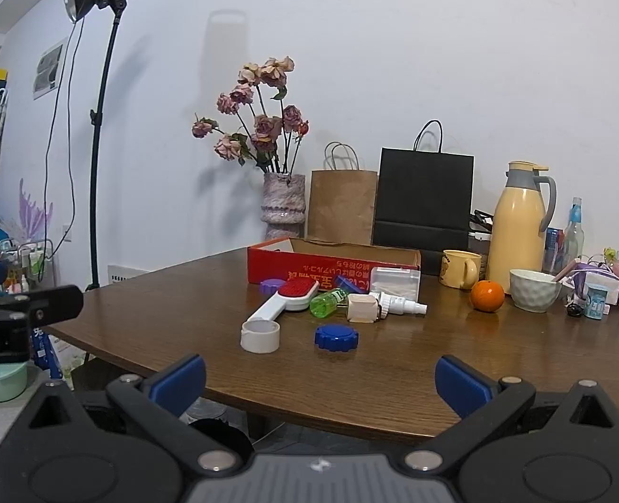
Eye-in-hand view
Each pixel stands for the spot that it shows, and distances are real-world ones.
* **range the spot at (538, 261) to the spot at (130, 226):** 146.6 cm
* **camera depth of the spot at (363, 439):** 26.1 cm
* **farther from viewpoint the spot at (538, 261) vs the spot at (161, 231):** the spot at (161, 231)
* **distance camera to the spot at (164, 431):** 6.1 cm
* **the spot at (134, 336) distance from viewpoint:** 39.6 cm
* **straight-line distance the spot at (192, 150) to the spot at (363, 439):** 120.1 cm
